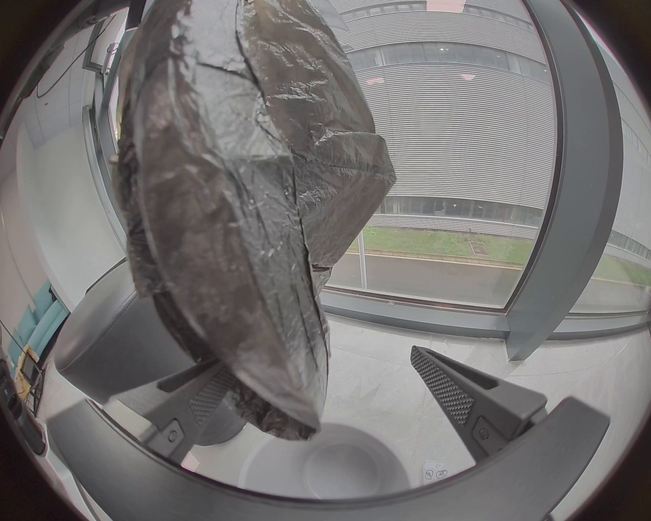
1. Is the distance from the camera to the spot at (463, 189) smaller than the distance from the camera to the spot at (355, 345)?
yes
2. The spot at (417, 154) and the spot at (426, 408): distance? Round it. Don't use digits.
twenty-four inches
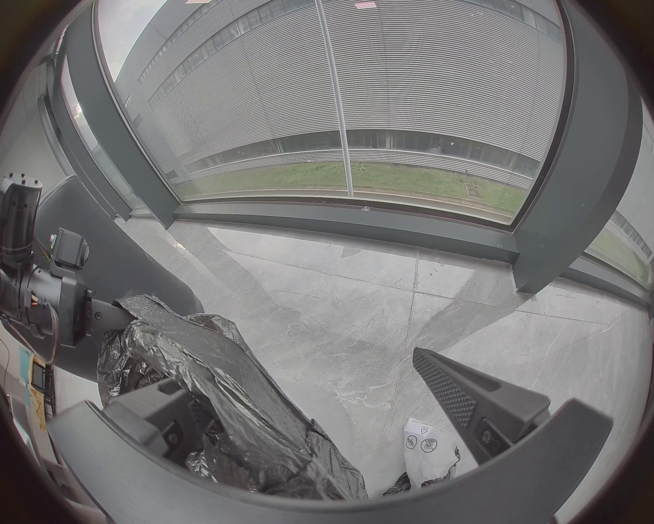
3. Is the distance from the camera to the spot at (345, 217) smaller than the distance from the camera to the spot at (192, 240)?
yes
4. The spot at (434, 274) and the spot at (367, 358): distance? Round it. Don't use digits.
nine inches
